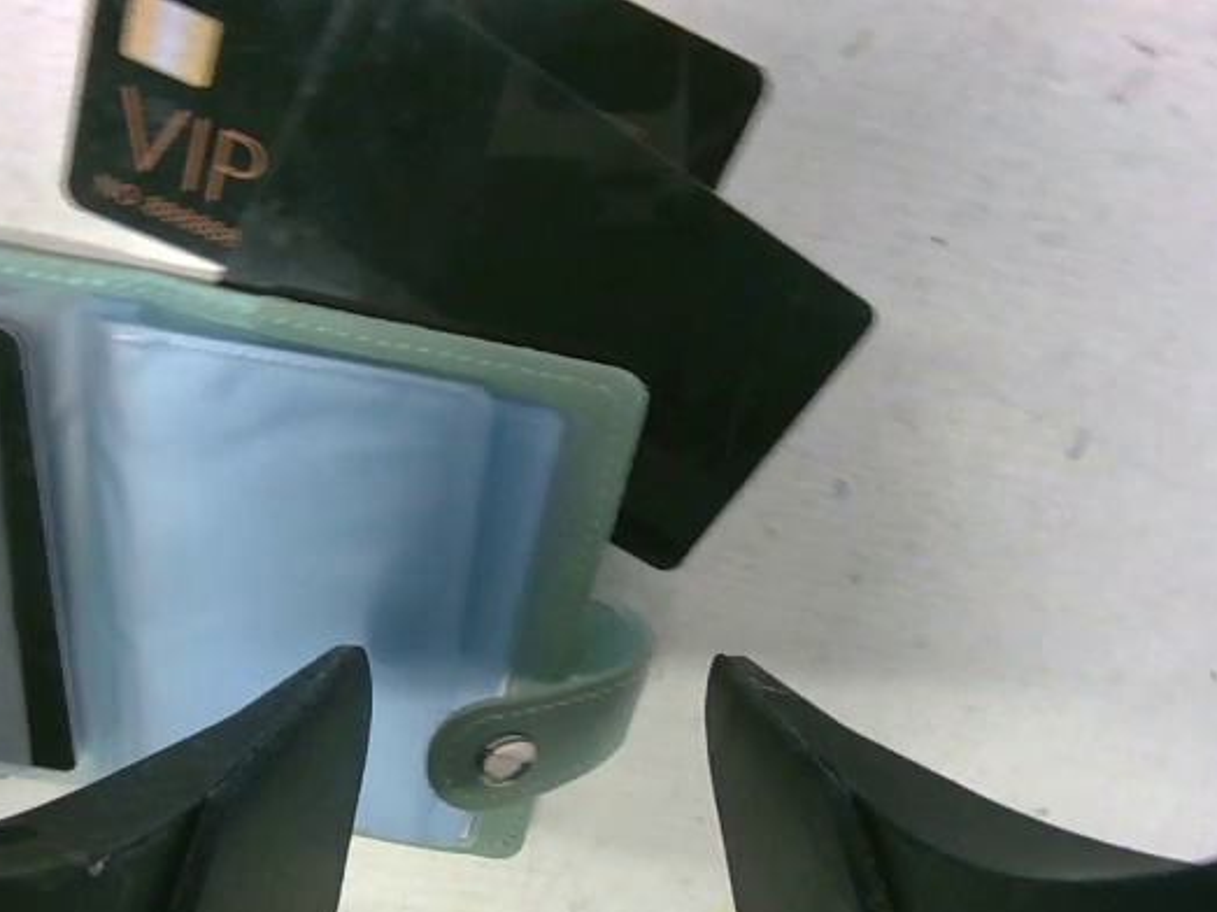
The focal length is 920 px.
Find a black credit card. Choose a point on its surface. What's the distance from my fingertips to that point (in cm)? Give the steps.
Where the fingertips would meet: pixel (535, 668), depth ≈ 14.9 cm
Black credit card: pixel (422, 196), depth ≈ 12.8 cm
Forward = object depth − fingertip depth = 12.8 − 14.9 = -2.1 cm
Right of the fingertips ≈ -1.5 cm
Down from the fingertips ≈ -6.9 cm
Total distance = √(forward² + right² + down²) = √((-2.1)² + (-1.5)² + (-6.9)²) = 7.4 cm
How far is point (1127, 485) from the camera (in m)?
0.148
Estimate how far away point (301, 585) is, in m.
0.149
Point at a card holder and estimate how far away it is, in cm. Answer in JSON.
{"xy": [282, 480], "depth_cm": 14.1}
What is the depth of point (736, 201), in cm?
12.8
